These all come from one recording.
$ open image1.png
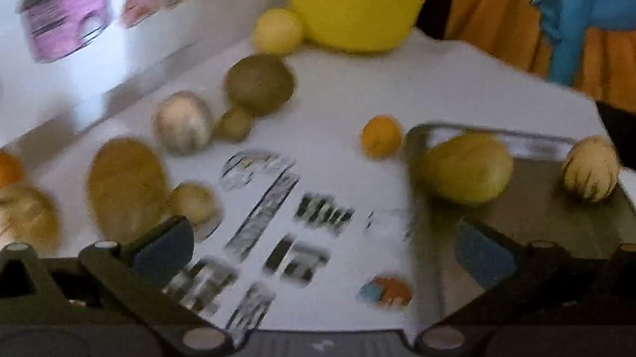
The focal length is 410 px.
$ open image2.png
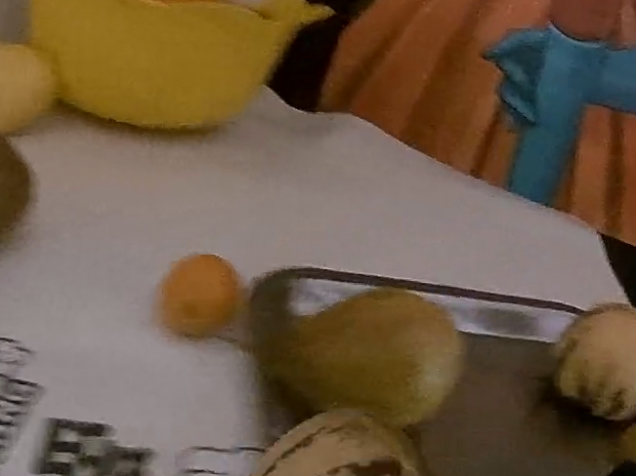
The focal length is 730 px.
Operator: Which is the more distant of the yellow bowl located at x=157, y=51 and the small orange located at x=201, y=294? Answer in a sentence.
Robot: Checking the yellow bowl located at x=157, y=51 against the small orange located at x=201, y=294, the farther from the camera turns out to be the yellow bowl.
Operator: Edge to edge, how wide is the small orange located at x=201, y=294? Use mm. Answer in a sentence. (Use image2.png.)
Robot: A grasp on the small orange located at x=201, y=294 requires a jaw opening of about 37 mm.
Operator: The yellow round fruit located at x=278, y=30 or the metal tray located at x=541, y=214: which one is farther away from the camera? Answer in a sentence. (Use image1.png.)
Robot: Of the yellow round fruit located at x=278, y=30 and the metal tray located at x=541, y=214, the one farther from the camera is the yellow round fruit.
